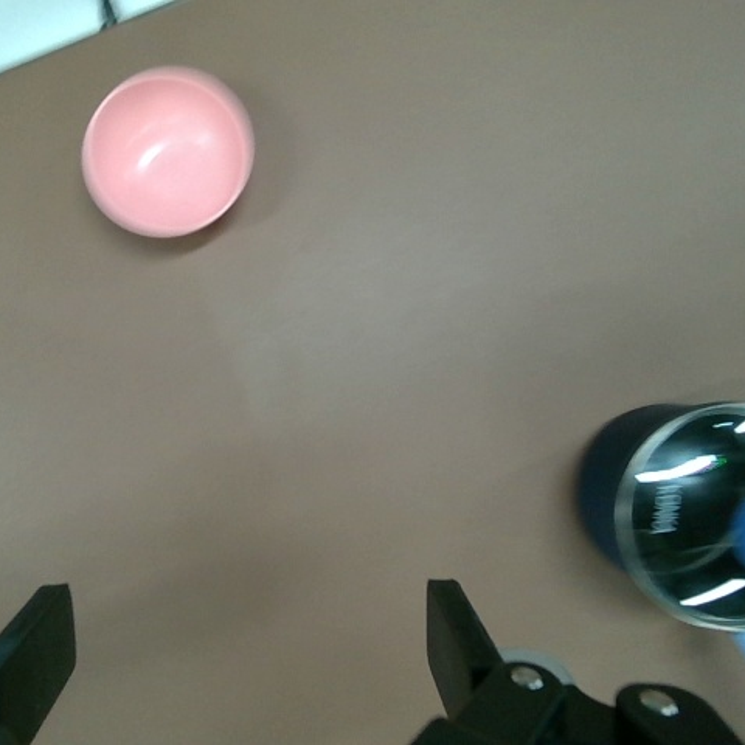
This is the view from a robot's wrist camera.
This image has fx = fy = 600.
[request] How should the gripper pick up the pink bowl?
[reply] Grip it gently by the rim, with one finger inside and one outside.
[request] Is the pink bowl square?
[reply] No, it's round.
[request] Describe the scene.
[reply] A pink bowl sits on a plain brownish-grey surface, towards the upper left. A dark, round object with a shiny, glassy top is partly in view at the right edge. Black gripper fingers reach in from the bottom.
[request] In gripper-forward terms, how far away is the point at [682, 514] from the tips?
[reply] About 26.5 centimeters.
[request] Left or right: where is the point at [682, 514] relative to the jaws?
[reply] Hmm, right.
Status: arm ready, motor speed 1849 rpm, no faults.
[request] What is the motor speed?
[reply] 1849 rpm
